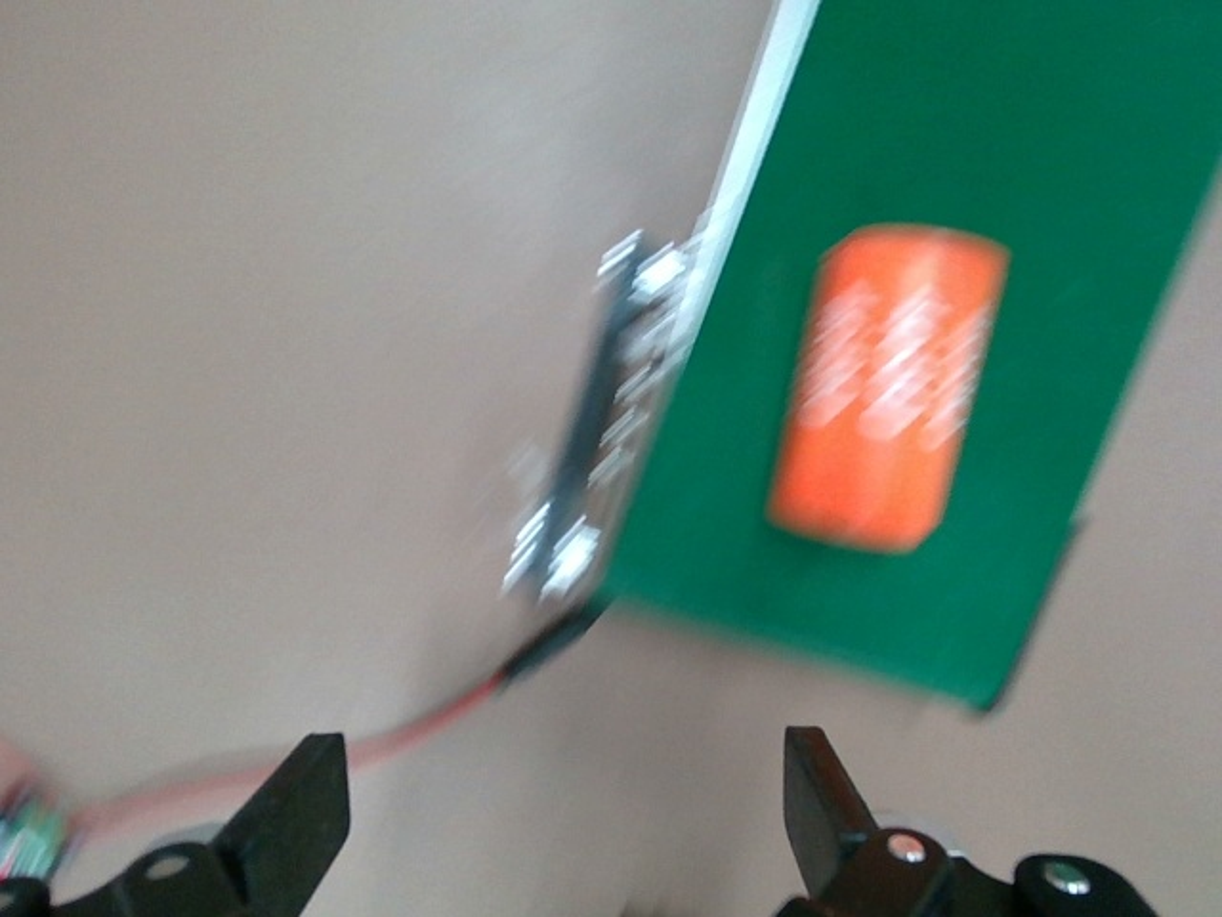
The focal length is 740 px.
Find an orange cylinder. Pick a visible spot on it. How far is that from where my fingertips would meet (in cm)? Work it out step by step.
Where the fingertips would meet: at (570, 746), depth ≈ 16.4 cm
Orange cylinder: at (905, 295), depth ≈ 21.6 cm
Ahead = object depth - fingertip depth = 21.6 - 16.4 = 5.2 cm
Right of the fingertips ≈ 9.5 cm
Down from the fingertips ≈ -11.2 cm
Distance = sqrt(ahead^2 + right^2 + down^2) = sqrt(5.2^2 + 9.5^2 + (-11.2)^2) = 15.6 cm
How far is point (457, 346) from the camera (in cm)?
29.5
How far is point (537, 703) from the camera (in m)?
0.32
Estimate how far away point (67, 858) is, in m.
0.31
